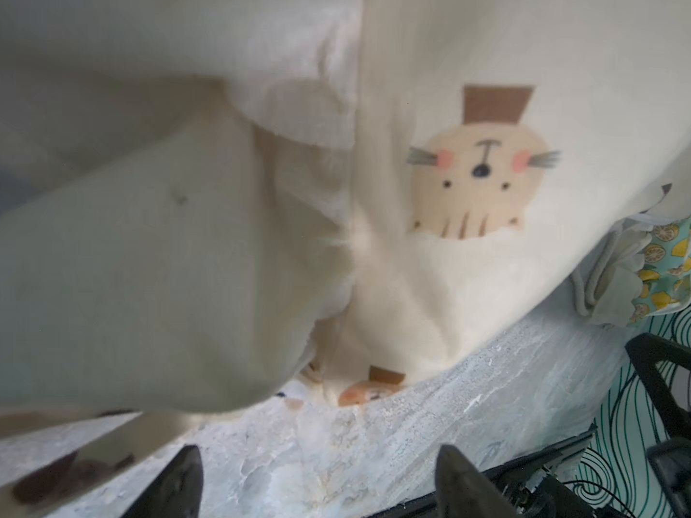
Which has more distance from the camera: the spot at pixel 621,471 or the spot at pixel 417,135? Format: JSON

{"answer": "spot at pixel 621,471"}

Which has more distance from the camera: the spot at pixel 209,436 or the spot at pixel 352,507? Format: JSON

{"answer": "spot at pixel 352,507"}

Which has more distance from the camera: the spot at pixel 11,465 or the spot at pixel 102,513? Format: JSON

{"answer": "spot at pixel 102,513"}

